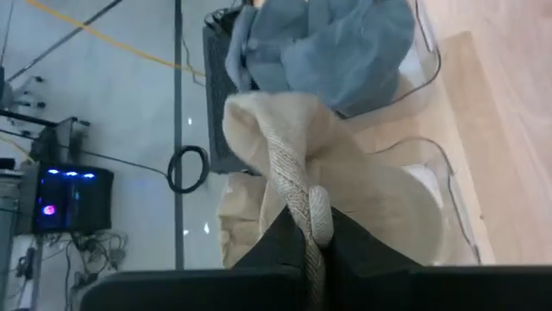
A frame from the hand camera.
<question>Which is the closer of the two, the surface at (301, 251) or the surface at (108, 21)? Return JSON.</question>
<answer>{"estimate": "surface at (301, 251)"}</answer>
<question>Need depth of the surface at (82, 47) from the camera. In meters, please. Roughly is fine. Return JSON.</question>
<answer>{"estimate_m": 2.9}</answer>
<question>Order the surface at (529, 237) and the surface at (53, 126) by distance to the camera: which is closest? Return JSON.</question>
<answer>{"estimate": "surface at (529, 237)"}</answer>
<question>Give me the range from the camera to the surface at (51, 87). In meters, please. Roughly is fine. Return JSON.</question>
<answer>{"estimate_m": 3.0}</answer>
<question>Tell me how far into the scene the surface at (118, 29) sits, measured from the camera. In meters, please. Roughly is fine. Return JSON.</question>
<answer>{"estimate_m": 2.6}</answer>
